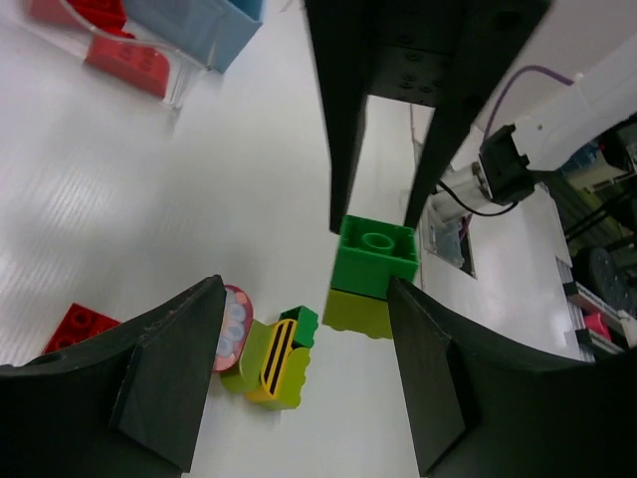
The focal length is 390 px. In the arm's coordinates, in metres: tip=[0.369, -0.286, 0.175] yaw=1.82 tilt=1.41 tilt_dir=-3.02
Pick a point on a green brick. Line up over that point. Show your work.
Green brick: pixel (376, 251)
Spot straight below the gripper: (164, 361)
Error right in the picture ≈ 0.024 m
Error up in the picture ≈ 0.016 m
Picture right, in the arm's axes = (cos(yaw), sin(yaw)) = (cos(1.82), sin(1.82)) = (-0.247, 0.969)
Picture up, in the arm's axes = (-sin(yaw), cos(yaw)) = (-0.969, -0.247)
Move = error right × picture right + error up × picture up = 0.024 × (-0.247, 0.969) + 0.016 × (-0.969, -0.247) = (-0.021, 0.019) m
New position = tip + move = (0.369, -0.286) + (-0.021, 0.019) = (0.348, -0.267) m
Distance to move = √((-0.021)² + 0.019²) = 0.028 m
Lined up before moving (within 0.02 m)? 0.028 ≥ 0.02, so no
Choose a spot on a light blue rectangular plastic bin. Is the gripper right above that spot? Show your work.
Light blue rectangular plastic bin: pixel (186, 22)
Spot straight below the gripper: (164, 361)
Error right in the picture ≈ -0.046 m (measured in the arm's xy plane; from this camera angle, the point appears right of the landing spot)
Error up in the picture ≈ 0.290 m
Picture right, in the arm's axes = (cos(yaw), sin(yaw)) = (cos(1.82), sin(1.82)) = (-0.247, 0.969)
Picture up, in the arm's axes = (-sin(yaw), cos(yaw)) = (-0.969, -0.247)
Move = error right × picture right + error up × picture up = -0.046 × (-0.247, 0.969) + 0.290 × (-0.969, -0.247) = (-0.270, -0.116) m
New position = tip + move = (0.369, -0.286) + (-0.270, -0.116) = (0.099, -0.402) m
Distance to move = √((-0.270)² + (-0.116)²) = 0.294 m
Lined up (within 0.02 m)? 0.294 ≥ 0.02, so no
